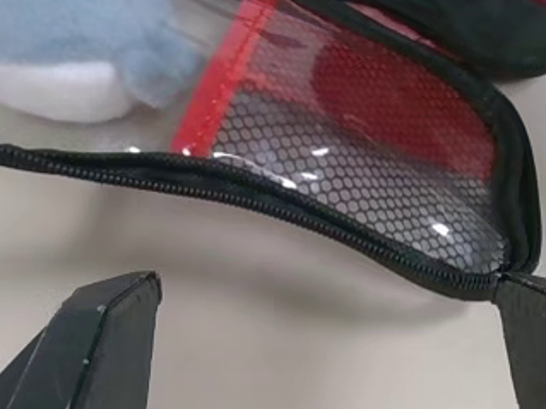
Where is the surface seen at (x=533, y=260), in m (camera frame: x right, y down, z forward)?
(0.078, 0.017, 0.201)

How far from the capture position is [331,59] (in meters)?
0.235

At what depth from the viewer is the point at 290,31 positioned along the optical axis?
0.766 ft

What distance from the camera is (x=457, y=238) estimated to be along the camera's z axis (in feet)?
0.636

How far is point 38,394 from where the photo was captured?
2.57 inches

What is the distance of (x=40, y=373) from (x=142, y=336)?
0.93 inches

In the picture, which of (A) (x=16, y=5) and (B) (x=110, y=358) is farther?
(A) (x=16, y=5)

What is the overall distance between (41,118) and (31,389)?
0.619 feet

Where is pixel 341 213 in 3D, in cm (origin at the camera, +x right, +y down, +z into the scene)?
(1.8, 0.2, 17.7)

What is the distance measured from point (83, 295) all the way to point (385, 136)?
0.153 metres

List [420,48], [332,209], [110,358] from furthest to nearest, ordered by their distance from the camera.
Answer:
[420,48], [332,209], [110,358]

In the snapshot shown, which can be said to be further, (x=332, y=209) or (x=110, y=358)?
(x=332, y=209)

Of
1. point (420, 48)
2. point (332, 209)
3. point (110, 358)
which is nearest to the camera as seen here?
point (110, 358)

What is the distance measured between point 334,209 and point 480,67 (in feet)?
0.402

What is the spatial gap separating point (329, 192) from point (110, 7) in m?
0.091

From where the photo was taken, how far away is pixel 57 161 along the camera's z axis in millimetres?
156

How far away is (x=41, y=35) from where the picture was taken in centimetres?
20.7

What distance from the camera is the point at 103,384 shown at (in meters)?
0.070

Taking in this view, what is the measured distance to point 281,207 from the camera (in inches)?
6.82

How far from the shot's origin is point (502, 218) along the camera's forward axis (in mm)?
210

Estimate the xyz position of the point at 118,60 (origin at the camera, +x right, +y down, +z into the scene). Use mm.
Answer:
(-47, -44, 208)

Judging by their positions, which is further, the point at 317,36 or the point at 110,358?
the point at 317,36
